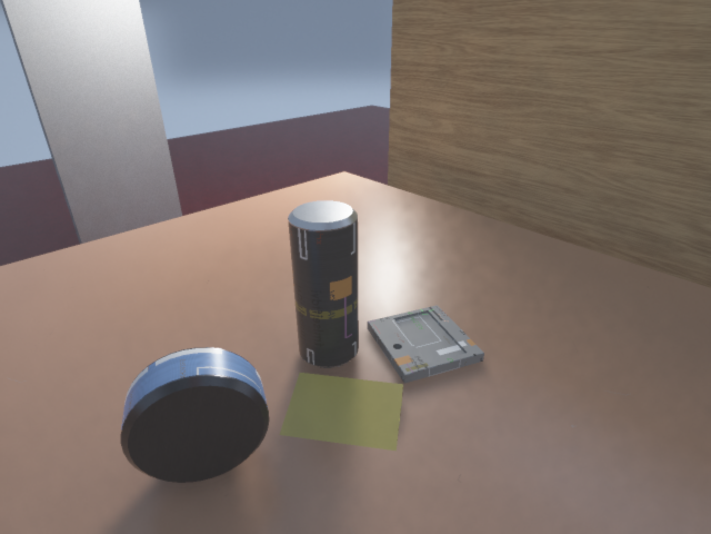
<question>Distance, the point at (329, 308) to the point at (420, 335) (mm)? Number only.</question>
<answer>106</answer>
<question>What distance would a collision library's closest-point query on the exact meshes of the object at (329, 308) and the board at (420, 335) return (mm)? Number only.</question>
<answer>18</answer>
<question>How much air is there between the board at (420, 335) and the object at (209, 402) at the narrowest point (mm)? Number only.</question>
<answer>117</answer>
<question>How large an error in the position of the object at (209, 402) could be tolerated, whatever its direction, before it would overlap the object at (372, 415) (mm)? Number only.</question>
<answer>22</answer>
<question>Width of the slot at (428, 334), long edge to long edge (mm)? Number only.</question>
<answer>38</answer>
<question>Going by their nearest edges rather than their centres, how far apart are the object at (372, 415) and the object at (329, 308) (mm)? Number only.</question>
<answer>15</answer>
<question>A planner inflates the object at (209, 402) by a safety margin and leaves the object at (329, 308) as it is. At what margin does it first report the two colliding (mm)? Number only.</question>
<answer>70</answer>
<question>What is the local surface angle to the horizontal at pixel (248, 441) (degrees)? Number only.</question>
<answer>90</answer>
